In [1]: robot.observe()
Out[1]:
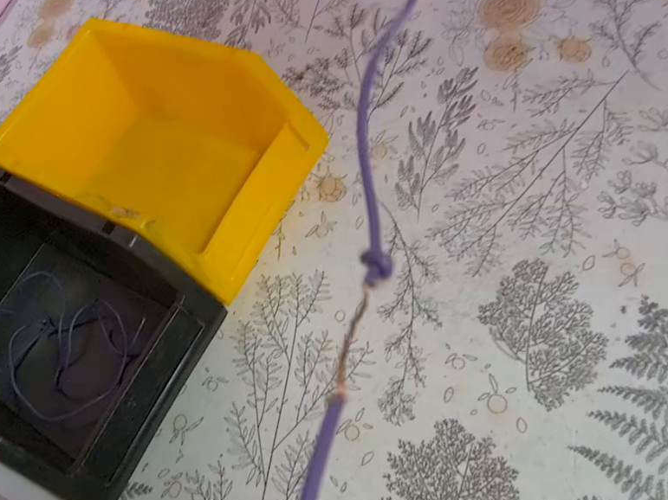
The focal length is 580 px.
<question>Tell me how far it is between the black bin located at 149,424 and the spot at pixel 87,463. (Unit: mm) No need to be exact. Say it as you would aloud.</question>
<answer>Thirty-four millimetres</answer>
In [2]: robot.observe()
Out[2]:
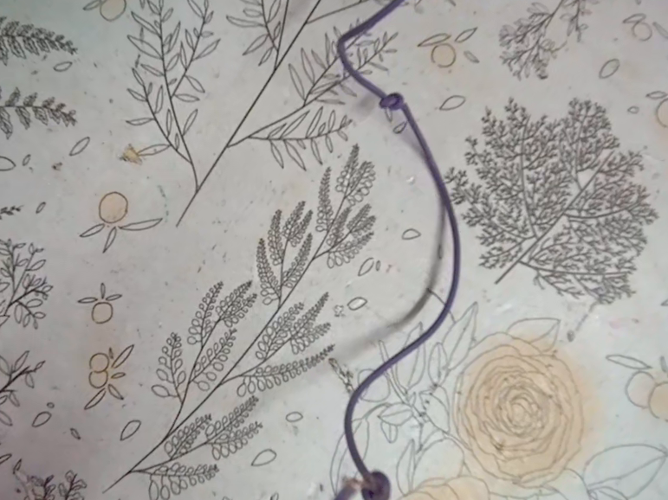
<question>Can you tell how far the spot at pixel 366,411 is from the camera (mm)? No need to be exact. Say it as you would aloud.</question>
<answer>One hundred sixty millimetres</answer>
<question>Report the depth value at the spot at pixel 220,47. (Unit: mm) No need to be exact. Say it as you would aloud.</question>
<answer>One hundred sixty-four millimetres</answer>
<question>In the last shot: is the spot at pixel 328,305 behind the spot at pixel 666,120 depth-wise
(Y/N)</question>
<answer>N</answer>
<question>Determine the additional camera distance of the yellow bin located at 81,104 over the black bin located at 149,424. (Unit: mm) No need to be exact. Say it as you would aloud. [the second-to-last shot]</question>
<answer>Ninety-nine millimetres</answer>
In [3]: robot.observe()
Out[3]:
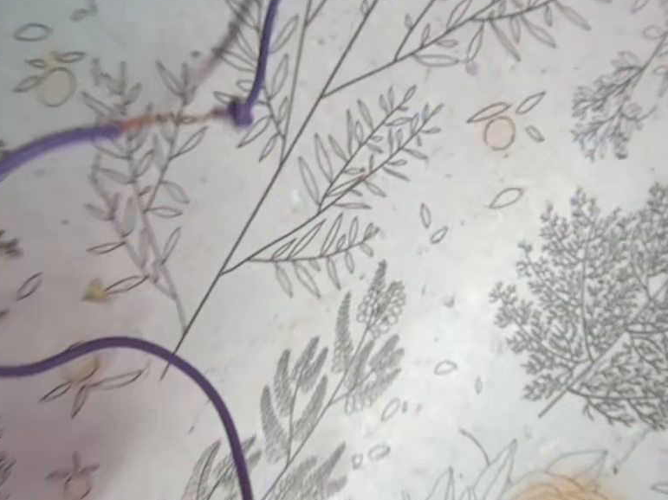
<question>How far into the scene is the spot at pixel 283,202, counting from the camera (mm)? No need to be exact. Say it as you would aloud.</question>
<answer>One hundred twenty-five millimetres</answer>
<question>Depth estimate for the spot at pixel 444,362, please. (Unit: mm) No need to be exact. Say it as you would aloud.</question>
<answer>One hundred thirty-nine millimetres</answer>
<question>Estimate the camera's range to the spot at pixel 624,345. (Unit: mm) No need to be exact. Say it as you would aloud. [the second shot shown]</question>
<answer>One hundred seventy-eight millimetres</answer>
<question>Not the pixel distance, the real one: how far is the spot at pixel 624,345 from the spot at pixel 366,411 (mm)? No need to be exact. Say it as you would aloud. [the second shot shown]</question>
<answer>Seventy-six millimetres</answer>
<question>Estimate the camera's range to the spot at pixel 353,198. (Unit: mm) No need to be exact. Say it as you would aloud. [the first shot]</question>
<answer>Three hundred sixty-four millimetres</answer>
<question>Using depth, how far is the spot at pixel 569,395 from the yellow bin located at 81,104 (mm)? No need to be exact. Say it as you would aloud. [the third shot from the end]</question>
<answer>Three hundred thirty-seven millimetres</answer>
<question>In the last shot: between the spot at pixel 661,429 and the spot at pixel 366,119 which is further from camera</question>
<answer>The spot at pixel 661,429</answer>
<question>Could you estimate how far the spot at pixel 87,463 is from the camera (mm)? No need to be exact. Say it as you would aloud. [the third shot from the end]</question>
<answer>Two hundred sixty-seven millimetres</answer>
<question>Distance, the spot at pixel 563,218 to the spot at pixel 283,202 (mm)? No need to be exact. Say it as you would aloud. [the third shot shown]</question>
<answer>Sixty-five millimetres</answer>
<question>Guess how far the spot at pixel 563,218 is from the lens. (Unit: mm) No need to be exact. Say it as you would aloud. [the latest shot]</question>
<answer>One hundred forty-two millimetres</answer>
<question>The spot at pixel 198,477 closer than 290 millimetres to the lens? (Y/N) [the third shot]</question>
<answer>Y</answer>
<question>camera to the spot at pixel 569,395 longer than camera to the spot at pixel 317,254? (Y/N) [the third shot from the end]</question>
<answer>N</answer>
